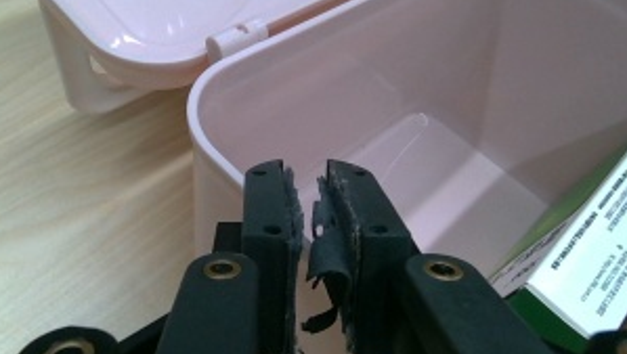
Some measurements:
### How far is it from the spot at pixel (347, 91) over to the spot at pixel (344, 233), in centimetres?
14.2 centimetres

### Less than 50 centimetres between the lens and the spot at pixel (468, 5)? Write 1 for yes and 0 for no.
1

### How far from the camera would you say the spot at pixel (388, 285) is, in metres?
0.080 metres

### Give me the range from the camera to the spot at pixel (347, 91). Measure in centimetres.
22.1 centimetres

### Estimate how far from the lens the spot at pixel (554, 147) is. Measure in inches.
11.2 inches

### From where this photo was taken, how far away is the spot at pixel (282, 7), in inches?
6.6 inches

